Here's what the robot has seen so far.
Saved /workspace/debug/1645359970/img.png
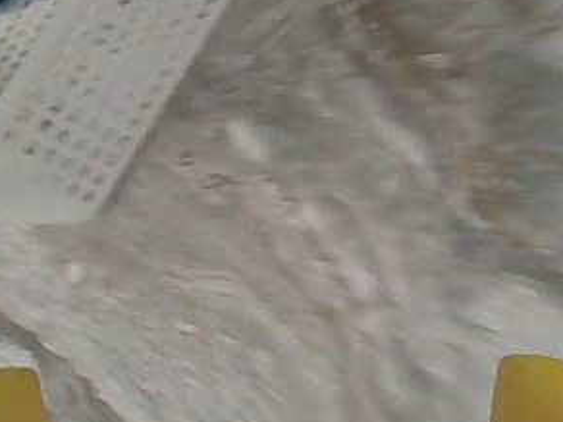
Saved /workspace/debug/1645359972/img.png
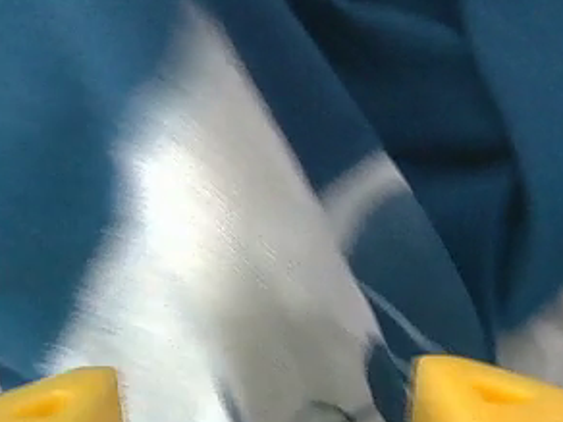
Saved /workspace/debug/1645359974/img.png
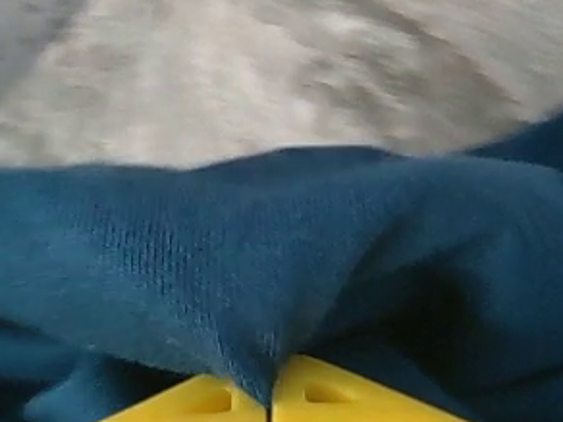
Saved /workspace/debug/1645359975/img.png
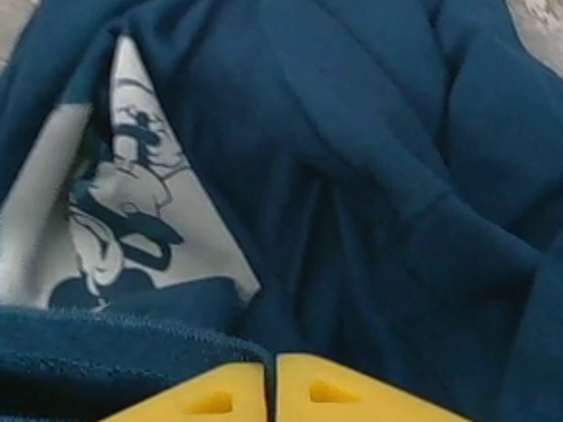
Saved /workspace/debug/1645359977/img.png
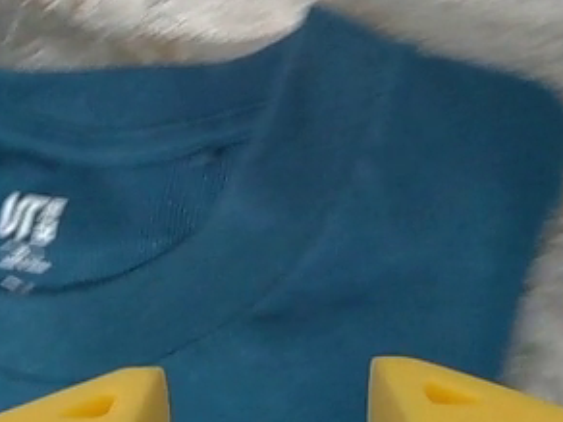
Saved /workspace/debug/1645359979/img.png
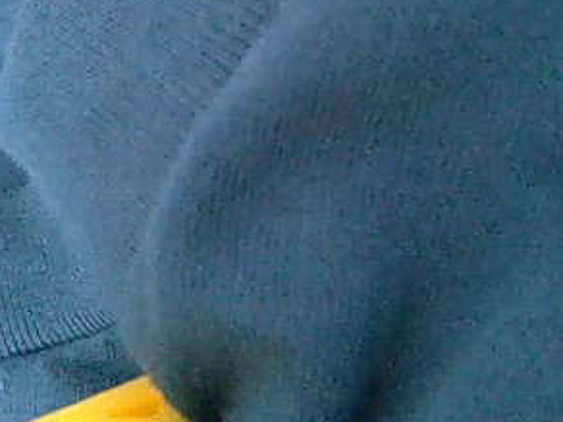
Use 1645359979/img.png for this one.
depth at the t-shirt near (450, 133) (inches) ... 2.4
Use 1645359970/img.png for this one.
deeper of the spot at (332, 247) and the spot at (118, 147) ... spot at (118, 147)
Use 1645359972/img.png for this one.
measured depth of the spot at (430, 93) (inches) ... 8.6
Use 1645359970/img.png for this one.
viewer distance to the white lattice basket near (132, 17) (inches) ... 12.9
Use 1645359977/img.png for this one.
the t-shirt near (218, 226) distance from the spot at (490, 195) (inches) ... 2.3
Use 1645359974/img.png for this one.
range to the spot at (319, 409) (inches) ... 3.1
